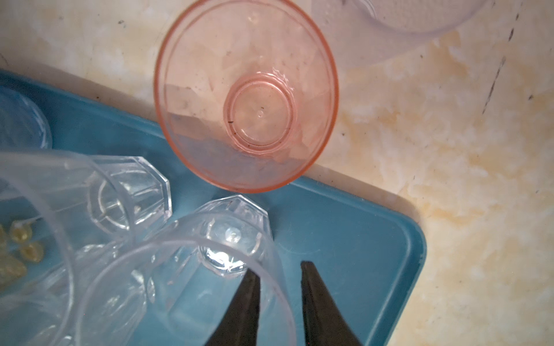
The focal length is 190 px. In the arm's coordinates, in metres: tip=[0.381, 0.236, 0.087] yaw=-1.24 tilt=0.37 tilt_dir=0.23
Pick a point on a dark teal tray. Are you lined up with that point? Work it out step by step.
Dark teal tray: at (362, 243)
Going straight down, the gripper lands at: (276, 225)
Offset right in the image ≈ 0.077 m
Offset up in the image ≈ -0.016 m
Image right, in the arm's axes = (cos(yaw), sin(yaw)) = (cos(-1.24), sin(-1.24)) = (0.325, -0.946)
Image up, in the arm's axes = (-sin(yaw), cos(yaw)) = (0.946, 0.325)
Move = offset right · image right + offset up · image up = 0.077 · (0.325, -0.946) + (-0.016) · (0.946, 0.325) = (0.010, -0.078) m
Target = tip + move = (0.381, 0.236) + (0.010, -0.078) = (0.391, 0.158) m
Length of the move = √(0.010² + (-0.078)²) = 0.079 m
Lined up (within 0.02 m)? 0.079 ≥ 0.02, so no
